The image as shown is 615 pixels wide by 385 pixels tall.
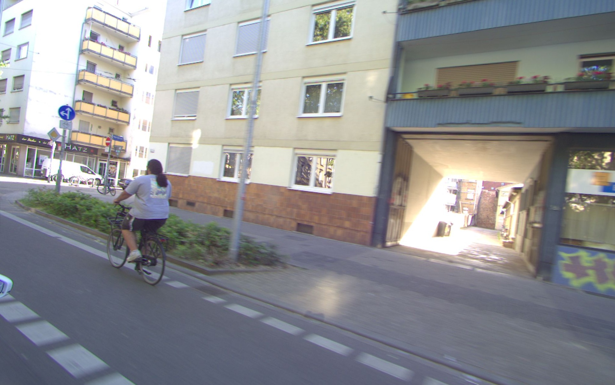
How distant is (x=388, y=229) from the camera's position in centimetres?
1070

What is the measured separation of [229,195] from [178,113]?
5762 millimetres

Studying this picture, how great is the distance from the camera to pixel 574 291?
7.54 meters

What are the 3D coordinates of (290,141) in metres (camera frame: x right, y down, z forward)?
(-0.75, -2.29, 12.66)

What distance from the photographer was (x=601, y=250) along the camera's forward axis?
7.80m

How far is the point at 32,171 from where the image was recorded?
27.5 metres

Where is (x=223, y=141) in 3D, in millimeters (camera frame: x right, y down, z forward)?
(-3942, -2615, 14579)

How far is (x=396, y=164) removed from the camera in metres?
10.7

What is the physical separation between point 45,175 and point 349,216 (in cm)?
2547

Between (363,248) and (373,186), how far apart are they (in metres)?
2.07

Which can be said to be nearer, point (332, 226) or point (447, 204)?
point (332, 226)

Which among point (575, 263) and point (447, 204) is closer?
point (575, 263)

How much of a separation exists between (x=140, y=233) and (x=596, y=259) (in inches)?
402

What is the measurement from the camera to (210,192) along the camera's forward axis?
1481 centimetres

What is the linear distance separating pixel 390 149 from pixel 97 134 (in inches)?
1261

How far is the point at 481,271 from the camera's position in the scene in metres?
8.62

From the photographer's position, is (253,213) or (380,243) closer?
(380,243)

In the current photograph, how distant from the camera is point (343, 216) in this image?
11.3 metres

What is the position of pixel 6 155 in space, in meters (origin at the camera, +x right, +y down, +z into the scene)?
(-27.13, -3.91, 28.36)

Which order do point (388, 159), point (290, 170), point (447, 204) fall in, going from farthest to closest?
1. point (447, 204)
2. point (290, 170)
3. point (388, 159)

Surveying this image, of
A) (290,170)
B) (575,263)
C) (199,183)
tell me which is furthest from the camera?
(199,183)

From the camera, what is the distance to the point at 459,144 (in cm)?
1085

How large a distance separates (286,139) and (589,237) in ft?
32.7
